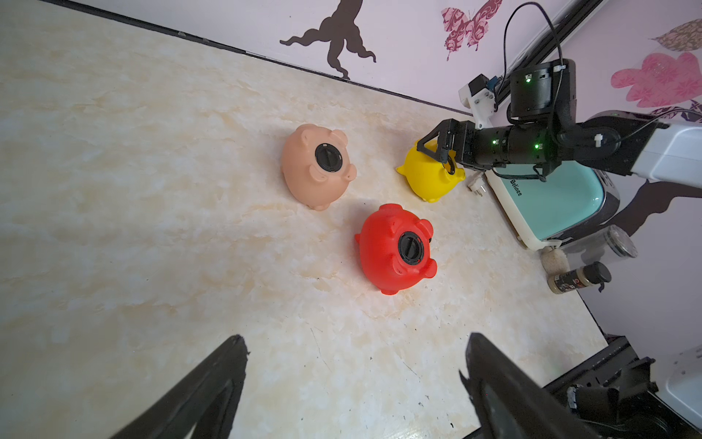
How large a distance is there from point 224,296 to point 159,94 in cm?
33.3

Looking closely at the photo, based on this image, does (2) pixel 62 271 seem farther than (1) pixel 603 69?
No

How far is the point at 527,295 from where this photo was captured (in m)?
0.520

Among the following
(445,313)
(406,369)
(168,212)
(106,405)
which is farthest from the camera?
(445,313)

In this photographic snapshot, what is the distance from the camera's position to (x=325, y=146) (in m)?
0.356

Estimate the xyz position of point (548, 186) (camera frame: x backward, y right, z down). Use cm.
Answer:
(-56.1, 44.7, -5.0)

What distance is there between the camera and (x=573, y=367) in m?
0.472

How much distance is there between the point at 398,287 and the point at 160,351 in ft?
0.918

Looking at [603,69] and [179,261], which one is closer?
[179,261]

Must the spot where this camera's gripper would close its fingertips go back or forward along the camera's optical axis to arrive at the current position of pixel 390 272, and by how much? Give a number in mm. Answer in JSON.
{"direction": "forward", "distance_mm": 225}

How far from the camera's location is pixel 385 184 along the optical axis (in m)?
0.512

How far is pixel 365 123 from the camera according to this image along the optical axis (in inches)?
22.99

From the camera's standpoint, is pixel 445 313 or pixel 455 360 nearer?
pixel 455 360

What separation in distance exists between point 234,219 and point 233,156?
0.110 m

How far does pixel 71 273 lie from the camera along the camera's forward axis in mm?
258

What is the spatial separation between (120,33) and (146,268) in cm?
41.4

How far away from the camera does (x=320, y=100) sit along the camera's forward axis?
0.559m

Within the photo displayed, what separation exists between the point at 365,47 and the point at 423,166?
37.2 centimetres

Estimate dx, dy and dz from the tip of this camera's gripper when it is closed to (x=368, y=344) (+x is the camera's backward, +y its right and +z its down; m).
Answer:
(-0.248, 0.020, 0.125)

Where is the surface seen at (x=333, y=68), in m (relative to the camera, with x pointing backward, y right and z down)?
(-0.652, -0.053, -0.351)

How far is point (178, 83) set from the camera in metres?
0.426

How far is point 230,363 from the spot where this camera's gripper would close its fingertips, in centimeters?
4.4

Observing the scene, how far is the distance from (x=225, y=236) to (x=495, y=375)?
341 millimetres

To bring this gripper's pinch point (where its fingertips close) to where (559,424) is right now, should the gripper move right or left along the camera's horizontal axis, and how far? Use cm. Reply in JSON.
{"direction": "right", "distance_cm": 4.7}

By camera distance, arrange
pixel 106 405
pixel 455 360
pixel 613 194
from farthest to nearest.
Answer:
pixel 613 194 > pixel 455 360 > pixel 106 405

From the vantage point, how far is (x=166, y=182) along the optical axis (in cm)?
34.0

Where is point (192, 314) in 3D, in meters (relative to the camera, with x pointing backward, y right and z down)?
(-0.282, -0.185, 0.113)
